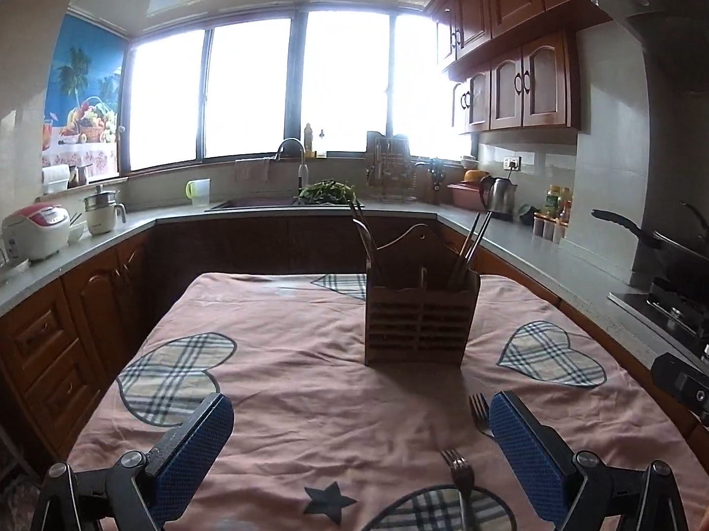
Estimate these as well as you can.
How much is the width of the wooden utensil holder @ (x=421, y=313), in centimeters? 14 centimeters
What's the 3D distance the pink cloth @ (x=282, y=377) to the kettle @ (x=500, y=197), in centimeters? 149 centimeters
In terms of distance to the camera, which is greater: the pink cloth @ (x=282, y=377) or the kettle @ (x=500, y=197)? the kettle
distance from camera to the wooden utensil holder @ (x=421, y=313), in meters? 0.39 meters
